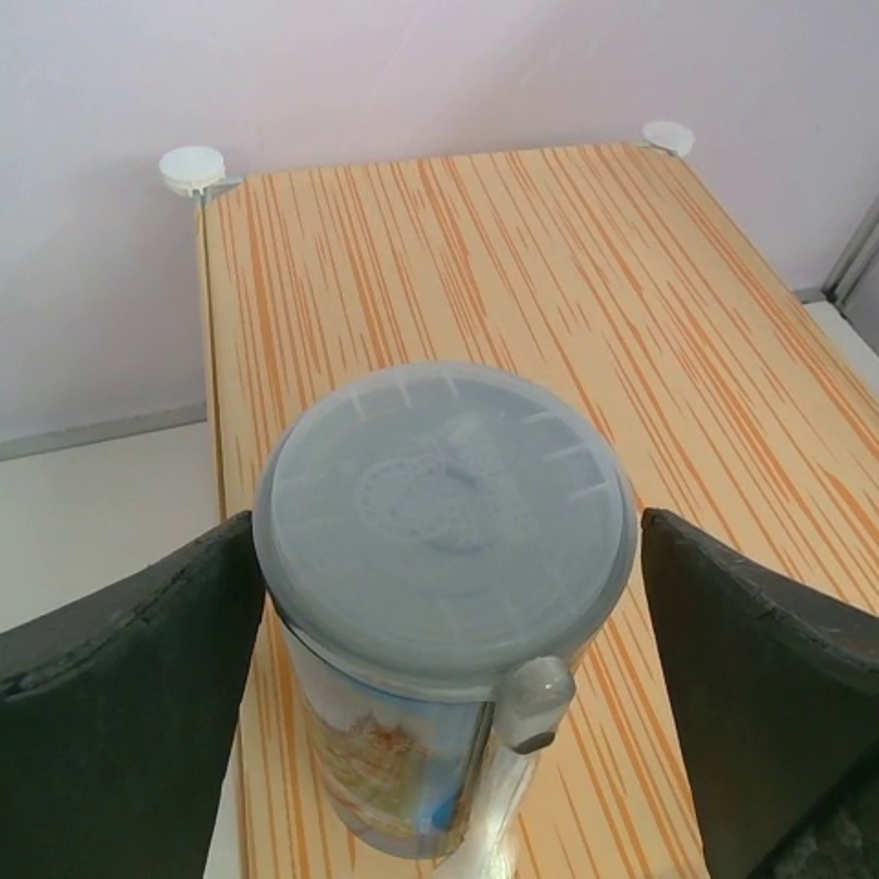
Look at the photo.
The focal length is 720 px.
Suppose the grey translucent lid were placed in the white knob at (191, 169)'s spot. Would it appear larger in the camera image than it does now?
no
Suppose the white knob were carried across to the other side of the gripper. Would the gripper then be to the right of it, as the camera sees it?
no
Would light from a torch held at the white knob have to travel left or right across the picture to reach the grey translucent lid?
right
